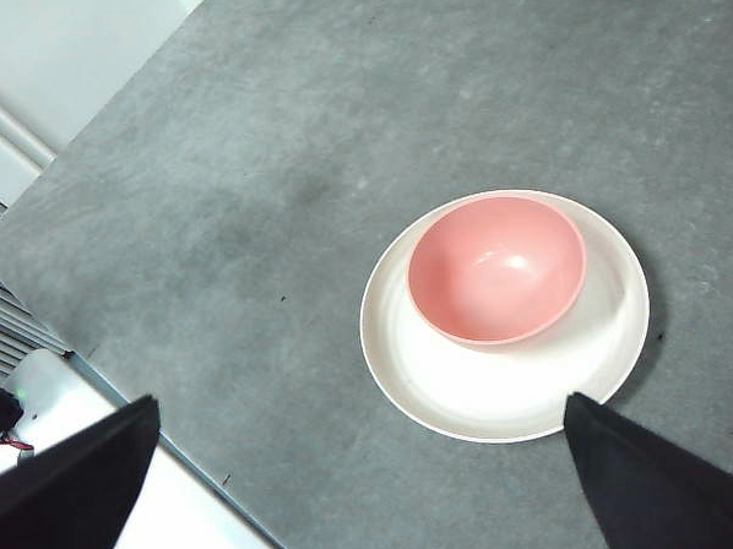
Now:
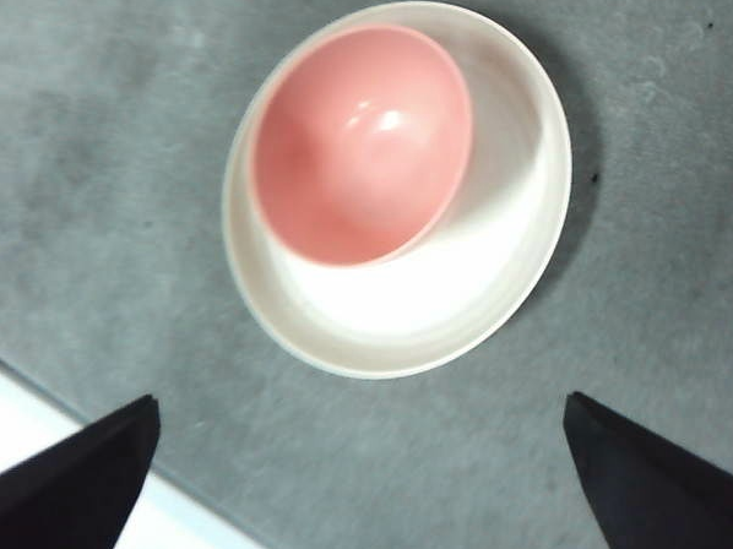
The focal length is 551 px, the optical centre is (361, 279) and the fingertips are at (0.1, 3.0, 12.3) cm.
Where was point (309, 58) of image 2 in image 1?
[469, 205]
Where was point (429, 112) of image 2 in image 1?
[548, 261]
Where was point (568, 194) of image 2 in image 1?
[643, 339]
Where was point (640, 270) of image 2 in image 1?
[689, 407]
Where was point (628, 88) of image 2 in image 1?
[689, 283]
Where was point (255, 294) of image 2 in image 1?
[372, 362]
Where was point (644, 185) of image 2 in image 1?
[696, 349]
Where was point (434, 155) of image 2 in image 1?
[544, 290]
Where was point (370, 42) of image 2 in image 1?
[514, 206]
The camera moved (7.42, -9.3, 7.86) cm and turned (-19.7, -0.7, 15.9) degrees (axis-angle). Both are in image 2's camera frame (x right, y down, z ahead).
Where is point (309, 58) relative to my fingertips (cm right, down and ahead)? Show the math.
Same point in image 1: (469, 205)
Lens distortion: small
Corrected for the turn = (469, 205) rotated by (19.7, 0.7, -15.9) degrees = (434, -37)
Parallax in x = 434 - 309 = 125 px
Pixels from centre = 434 - 361 = 73 px
Depth = (focal length * move right - pixels from centre * move ahead) / parallax = (551 * 7.42 - 73 * 7.86) / 125 = (4088.42 - 573.78) / 125 = 3514.64 / 125 = 28.1 cm
Right of the camera = (x - centre x) * depth / focal length = (309 - 361) * 28.1 / 551 = -2.7 cm
Down from the camera = (y - centre y) * depth / focal length = (58 - 279) * 28.1 / 551 = -11.3 cm
From the fingertips = (right, down, depth) - fingertips = (-2.7, -11.3, 28.1) - (0.1, 3.0, 12.3) = (-2.8, -14.3, 15.8) cm
If I closed now, would that point be between the fingertips? no
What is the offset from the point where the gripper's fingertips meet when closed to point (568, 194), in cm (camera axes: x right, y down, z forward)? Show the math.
Same point in image 1: (643, 339)
Lens distortion: small
Corrected for the turn = (643, 339) rotated by (19.7, 0.7, -15.9) degrees = (644, 63)
Parallax in y = 63 - 194 = -131 px
Pixels from centre = 63 - 279 = -216 px
Depth = (focal length * move down - pixels from centre * move ahead) / parallax = (551 * (-9.3) - (-216) * 7.86) / (-131) = (-5124.3 - (-1697.76)) / (-131) = -3426.54 / (-131) = 26.2 cm
Right of the camera = (x - centre x) * depth / focal length = (568 - 361) * 26.2 / 551 = 9.8 cm
Down from the camera = (y - centre y) * depth / focal length = (194 - 279) * 26.2 / 551 = -4.0 cm
From the fingertips = (right, down, depth) - fingertips = (9.8, -4.0, 26.2) - (0.1, 3.0, 12.3) = (9.7, -7.0, 13.9) cm
If I closed now, would that point be between the fingertips? no
